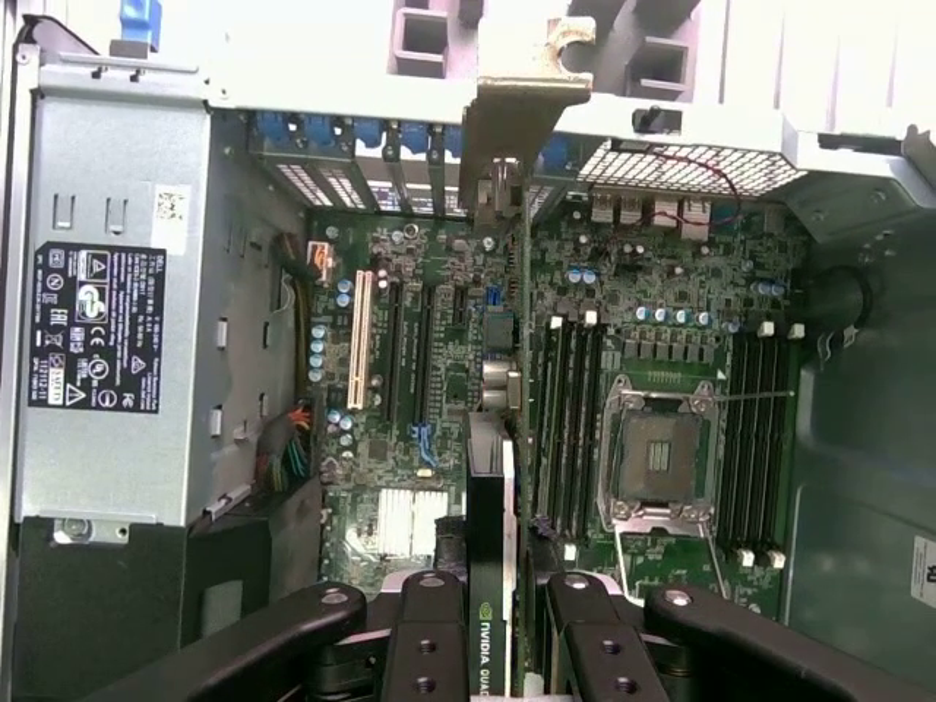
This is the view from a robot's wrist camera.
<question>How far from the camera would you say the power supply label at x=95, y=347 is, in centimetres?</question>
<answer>22.3 cm</answer>
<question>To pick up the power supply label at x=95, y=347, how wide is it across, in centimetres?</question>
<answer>5.1 cm</answer>
